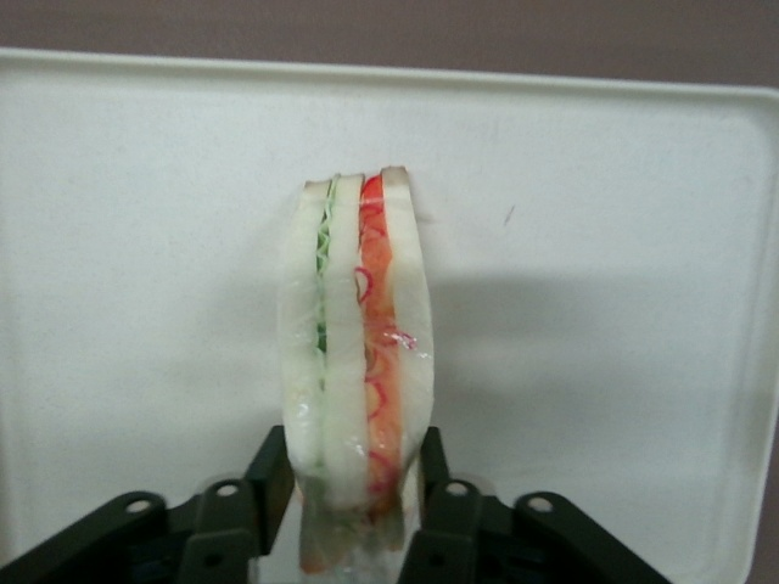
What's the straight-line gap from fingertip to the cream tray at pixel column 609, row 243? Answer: 15.2 centimeters.
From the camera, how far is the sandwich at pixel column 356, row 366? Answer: 14.2 centimeters.
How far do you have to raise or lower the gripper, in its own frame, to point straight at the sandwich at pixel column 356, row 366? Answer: Up by 3.5 centimeters.
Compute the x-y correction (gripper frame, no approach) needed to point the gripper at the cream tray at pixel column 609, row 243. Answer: Right by 11.6 centimeters, then up by 6.7 centimeters.
